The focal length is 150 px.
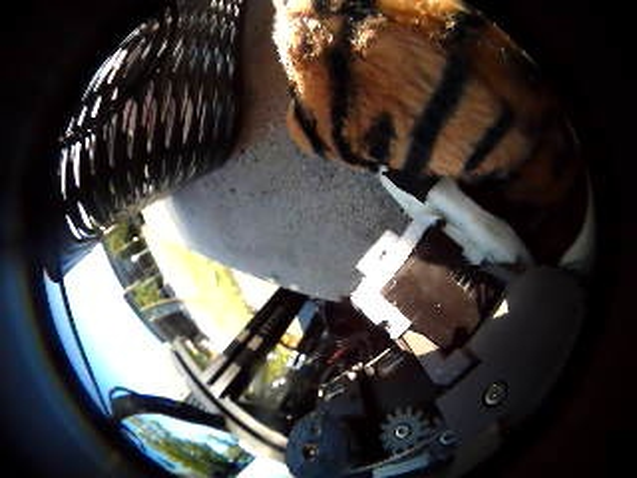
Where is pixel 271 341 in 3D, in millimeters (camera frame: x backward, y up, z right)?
(-199, -166, -71)

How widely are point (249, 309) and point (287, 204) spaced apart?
7.089ft

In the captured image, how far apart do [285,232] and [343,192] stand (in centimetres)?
5.6

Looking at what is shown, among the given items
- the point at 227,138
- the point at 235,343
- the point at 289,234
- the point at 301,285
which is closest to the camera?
the point at 227,138

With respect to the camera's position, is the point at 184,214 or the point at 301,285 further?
the point at 184,214

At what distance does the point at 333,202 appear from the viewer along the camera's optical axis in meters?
0.088

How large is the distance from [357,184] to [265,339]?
0.239m

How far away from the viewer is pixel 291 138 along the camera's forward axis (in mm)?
77

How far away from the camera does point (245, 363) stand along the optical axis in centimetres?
15.5

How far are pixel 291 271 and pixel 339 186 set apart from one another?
0.093 m

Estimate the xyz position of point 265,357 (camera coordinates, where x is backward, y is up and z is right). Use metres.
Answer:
(-0.185, -0.189, -0.079)

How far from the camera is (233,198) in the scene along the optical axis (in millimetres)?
123

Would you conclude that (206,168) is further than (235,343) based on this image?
No

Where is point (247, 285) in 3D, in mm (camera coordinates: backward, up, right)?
(-1450, -530, -723)

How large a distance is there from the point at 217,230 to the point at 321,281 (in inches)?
5.40

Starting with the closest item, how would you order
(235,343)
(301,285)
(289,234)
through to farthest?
(289,234)
(301,285)
(235,343)

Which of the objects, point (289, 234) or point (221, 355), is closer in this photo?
point (289, 234)

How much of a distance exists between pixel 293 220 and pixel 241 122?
0.080m

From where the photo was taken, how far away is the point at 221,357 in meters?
0.154

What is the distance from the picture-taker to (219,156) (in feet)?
0.259

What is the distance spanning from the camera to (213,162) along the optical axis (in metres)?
0.079

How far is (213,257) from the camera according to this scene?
0.712 ft

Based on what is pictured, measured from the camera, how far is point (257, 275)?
176 millimetres
